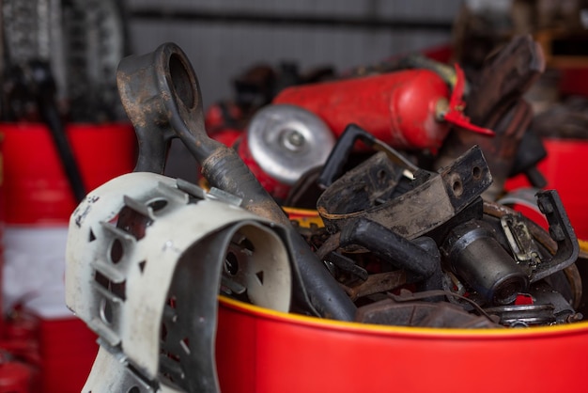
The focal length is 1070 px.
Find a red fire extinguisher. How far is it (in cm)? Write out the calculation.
Position in the image: (388, 106)
Edge pixels: (275, 99), (491, 133)
Size in the image = sqrt((491 - 275)^2 + (133 - 99)^2) = 219 px
True size: about 34.0 cm
Depth = focal length * true size / size in the image = 1070 * 34.0 / 219 = 166.1 cm
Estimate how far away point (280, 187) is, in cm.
163.6
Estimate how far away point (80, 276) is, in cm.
107.0
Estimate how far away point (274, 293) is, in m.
1.071
